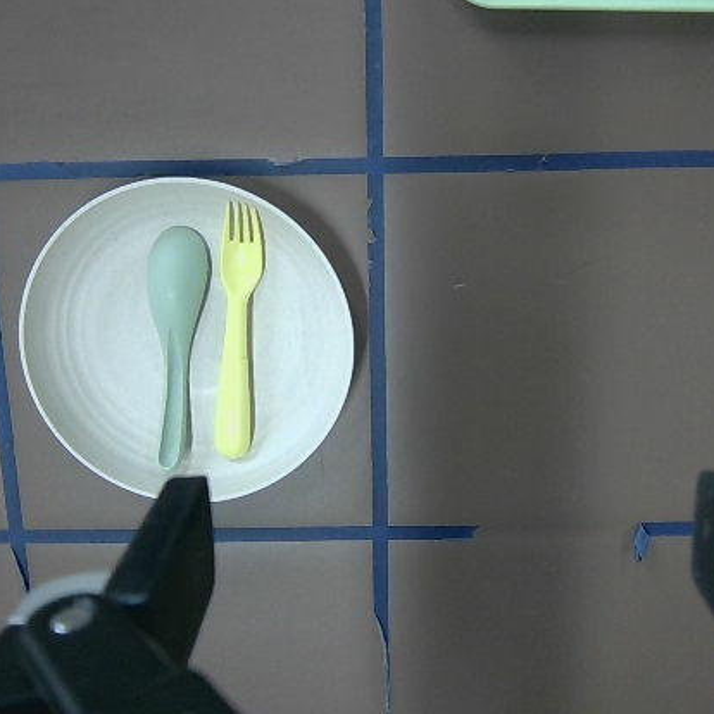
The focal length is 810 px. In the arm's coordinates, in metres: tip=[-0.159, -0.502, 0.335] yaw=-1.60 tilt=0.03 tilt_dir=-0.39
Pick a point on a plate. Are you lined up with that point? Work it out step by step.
Plate: at (90, 350)
Spot straight below the gripper: (418, 264)
Offset right in the picture ≈ -0.205 m
Offset up in the picture ≈ -0.050 m
Picture right, in the arm's axes = (cos(yaw), sin(yaw)) = (cos(-1.60), sin(-1.60)) = (-0.029, -1.000)
Picture up, in the arm's axes = (-sin(yaw), cos(yaw)) = (1.000, -0.029)
Move = offset right · picture right + offset up · picture up = -0.205 · (-0.029, -1.000) + (-0.050) · (1.000, -0.029) = (-0.044, 0.206) m
New position = tip + move = (-0.159, -0.502) + (-0.044, 0.206) = (-0.203, -0.296) m
Length of the move = √((-0.044)² + 0.206²) = 0.211 m
Lined up (within 0.02 m)? 0.211 ≥ 0.02, so no
